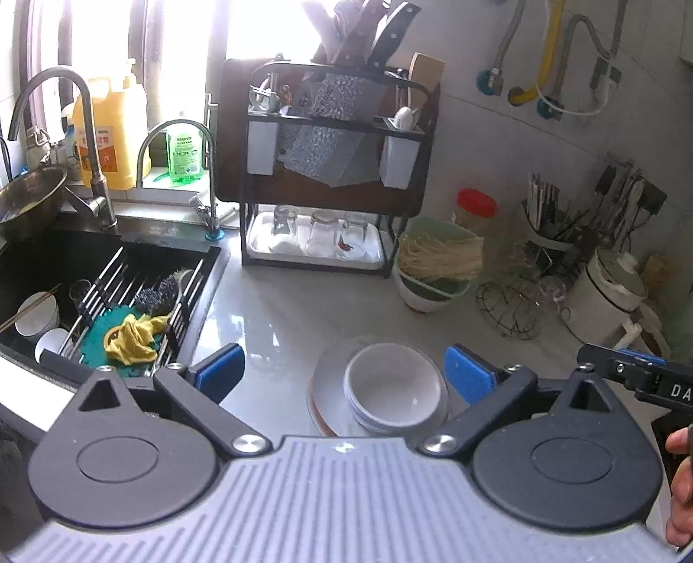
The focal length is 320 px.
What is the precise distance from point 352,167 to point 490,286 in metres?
0.41

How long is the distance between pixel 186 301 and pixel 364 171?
38.6 centimetres

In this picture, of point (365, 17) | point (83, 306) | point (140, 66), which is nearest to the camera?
point (365, 17)

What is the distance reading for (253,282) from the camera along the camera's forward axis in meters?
0.58

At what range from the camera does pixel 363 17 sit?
342 mm

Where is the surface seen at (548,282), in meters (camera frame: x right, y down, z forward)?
(0.377, 0.017, 0.524)

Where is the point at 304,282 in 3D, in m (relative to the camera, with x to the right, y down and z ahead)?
(-0.077, 0.018, 0.600)

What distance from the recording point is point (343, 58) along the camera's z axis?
0.38m

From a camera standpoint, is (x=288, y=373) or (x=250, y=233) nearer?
(x=288, y=373)

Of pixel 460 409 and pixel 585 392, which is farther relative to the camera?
pixel 460 409

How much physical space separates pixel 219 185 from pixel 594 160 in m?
0.89

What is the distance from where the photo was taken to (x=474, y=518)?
3.8 centimetres

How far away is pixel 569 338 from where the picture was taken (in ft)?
1.98

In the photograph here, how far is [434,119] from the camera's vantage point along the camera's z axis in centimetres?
56.7

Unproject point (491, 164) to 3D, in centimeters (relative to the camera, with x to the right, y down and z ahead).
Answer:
(32.2, -24.0, 64.7)

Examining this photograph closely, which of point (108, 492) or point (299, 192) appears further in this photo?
point (299, 192)

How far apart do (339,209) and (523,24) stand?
1.767 feet

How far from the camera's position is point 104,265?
2.036ft

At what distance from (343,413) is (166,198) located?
652 mm

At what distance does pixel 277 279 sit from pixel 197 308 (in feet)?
0.52

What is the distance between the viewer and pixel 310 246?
656mm

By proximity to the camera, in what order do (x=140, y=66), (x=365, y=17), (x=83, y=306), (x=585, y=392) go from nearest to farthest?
1. (x=585, y=392)
2. (x=365, y=17)
3. (x=83, y=306)
4. (x=140, y=66)

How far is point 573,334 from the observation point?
24.14 inches
